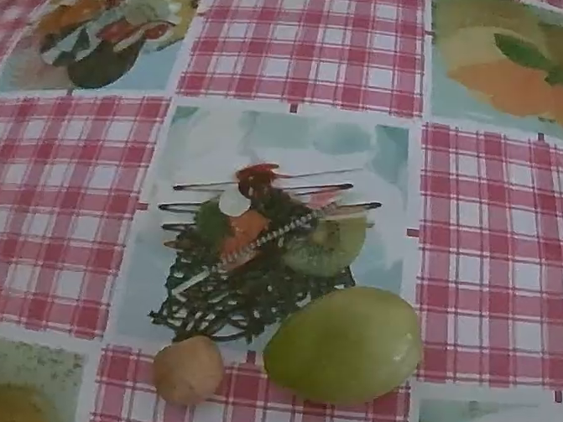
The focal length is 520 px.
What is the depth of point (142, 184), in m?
0.209
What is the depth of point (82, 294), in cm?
18.9
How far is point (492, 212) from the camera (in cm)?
21.8
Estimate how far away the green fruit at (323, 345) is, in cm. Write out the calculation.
True size ≈ 5.0 cm
Opposite edges: (267, 345), (420, 345)
Size in pixels = 420 − 267 = 153 px
Depth = focal length × true size / size in pixels = 520 × 5.0 / 153 = 17.0 cm
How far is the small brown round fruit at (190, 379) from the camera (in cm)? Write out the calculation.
True size ≈ 2.2 cm
Opposite edges: (178, 342), (198, 403)
Size in pixels = √((198 − 178)² + (403 − 342)²) = 64 px
Depth = focal length × true size / size in pixels = 520 × 2.2 / 64 = 17.9 cm
